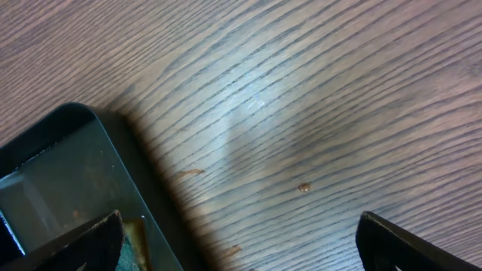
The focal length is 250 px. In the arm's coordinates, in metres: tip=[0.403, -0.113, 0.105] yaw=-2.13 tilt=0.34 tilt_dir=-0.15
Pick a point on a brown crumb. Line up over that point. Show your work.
Brown crumb: pixel (303, 187)
Where the gripper would land: (257, 160)
Gap right in the image ≈ 0.038 m
Gap up in the image ≈ -0.021 m
Image right, in the arm's axes = (cos(yaw), sin(yaw)) = (cos(-2.13), sin(-2.13)) = (-0.531, -0.848)
Image up, in the arm's axes = (-sin(yaw), cos(yaw)) = (0.848, -0.531)
Move = gap right × image right + gap up × image up = 0.038 × (-0.531, -0.848) + (-0.021) × (0.848, -0.531) = (-0.038, -0.021) m
Goal = tip + move = (0.403, -0.113) + (-0.038, -0.021) = (0.365, -0.134) m
Distance to move = √((-0.038)² + (-0.021)²) = 0.043 m
Lined up before moving (within 0.02 m)? 0.043 ≥ 0.02, so no
